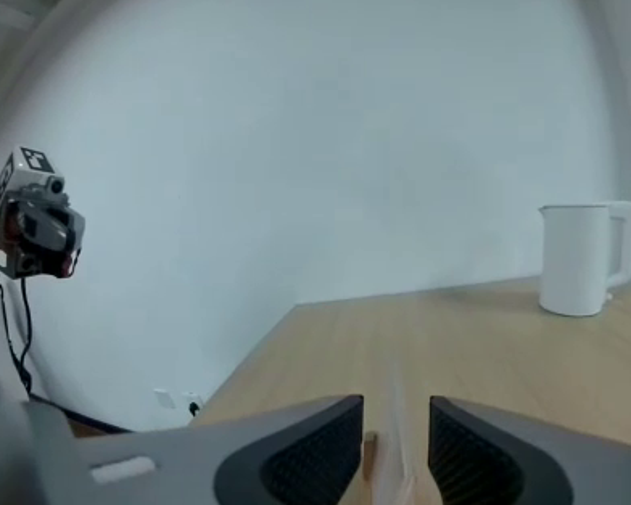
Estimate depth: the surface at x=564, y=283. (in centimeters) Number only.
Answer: 30.3
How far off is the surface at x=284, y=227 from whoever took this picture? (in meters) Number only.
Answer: 0.723
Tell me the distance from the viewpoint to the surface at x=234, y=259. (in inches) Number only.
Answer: 30.5
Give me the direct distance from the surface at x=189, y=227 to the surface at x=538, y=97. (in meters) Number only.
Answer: 1.176
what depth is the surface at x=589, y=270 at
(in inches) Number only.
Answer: 10.2
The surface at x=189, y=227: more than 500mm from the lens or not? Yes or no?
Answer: Yes
